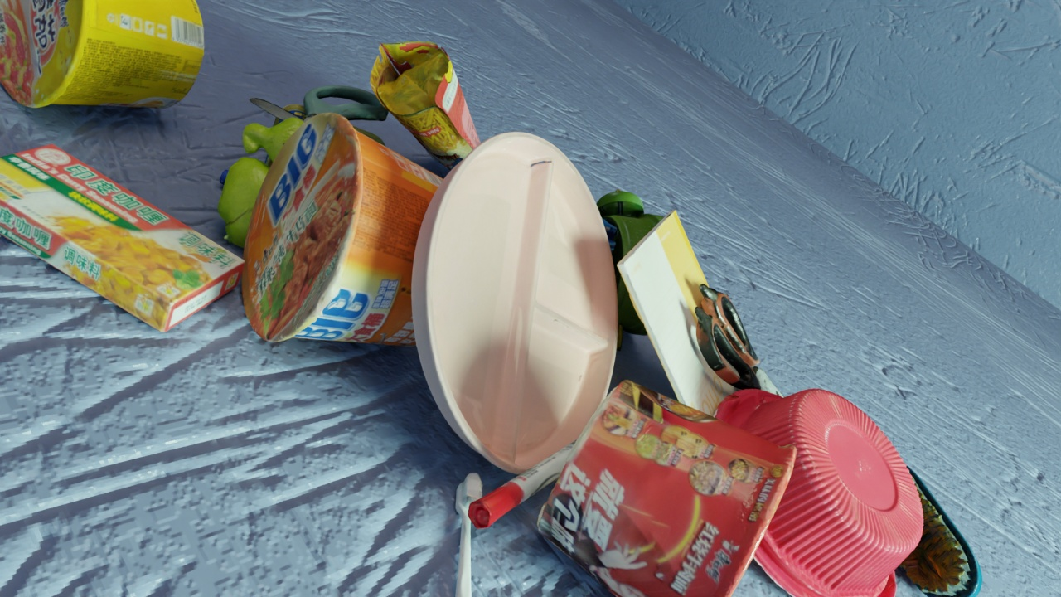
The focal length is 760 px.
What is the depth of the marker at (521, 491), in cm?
48.7
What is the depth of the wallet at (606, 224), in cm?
67.6
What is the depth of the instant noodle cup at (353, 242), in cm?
51.6
